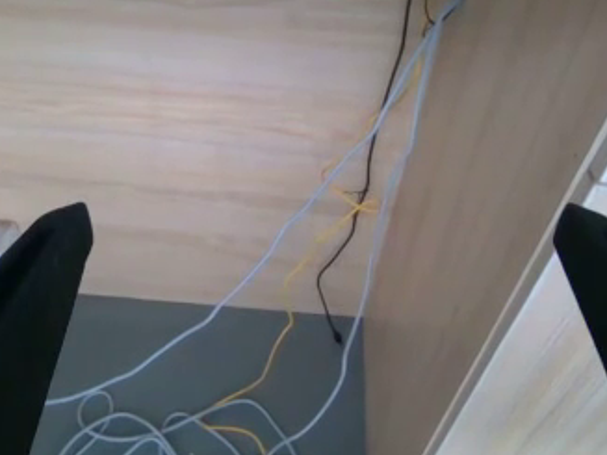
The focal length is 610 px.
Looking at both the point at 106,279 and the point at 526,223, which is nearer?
the point at 526,223

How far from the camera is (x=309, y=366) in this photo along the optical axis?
1.210 metres

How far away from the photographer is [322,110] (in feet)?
3.170

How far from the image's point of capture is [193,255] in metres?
1.207

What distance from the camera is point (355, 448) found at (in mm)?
1116

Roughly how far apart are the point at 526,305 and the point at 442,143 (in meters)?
0.335

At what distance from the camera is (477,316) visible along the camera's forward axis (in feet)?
2.032

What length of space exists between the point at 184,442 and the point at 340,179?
545 mm

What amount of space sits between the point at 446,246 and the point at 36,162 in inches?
28.58

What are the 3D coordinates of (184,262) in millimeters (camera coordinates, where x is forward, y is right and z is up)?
(1226, -235, -72)

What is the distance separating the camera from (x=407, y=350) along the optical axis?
88.3 centimetres

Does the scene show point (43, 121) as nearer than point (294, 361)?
Yes

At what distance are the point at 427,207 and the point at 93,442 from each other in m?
0.723

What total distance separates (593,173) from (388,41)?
1.678 ft

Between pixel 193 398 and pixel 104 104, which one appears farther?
pixel 193 398

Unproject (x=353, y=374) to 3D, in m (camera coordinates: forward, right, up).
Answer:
(1.209, 0.098, -0.288)

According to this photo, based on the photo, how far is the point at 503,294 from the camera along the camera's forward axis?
0.561m

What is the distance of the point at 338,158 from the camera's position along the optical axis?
1.027 meters

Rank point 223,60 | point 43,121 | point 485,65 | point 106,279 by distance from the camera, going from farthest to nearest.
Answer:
1. point 106,279
2. point 43,121
3. point 223,60
4. point 485,65

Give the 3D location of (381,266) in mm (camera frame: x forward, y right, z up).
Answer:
(1132, 141, -73)

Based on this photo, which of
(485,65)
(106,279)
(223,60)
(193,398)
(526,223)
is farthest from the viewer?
(106,279)

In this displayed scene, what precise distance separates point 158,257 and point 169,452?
14.47 inches

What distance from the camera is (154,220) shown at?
3.767 feet
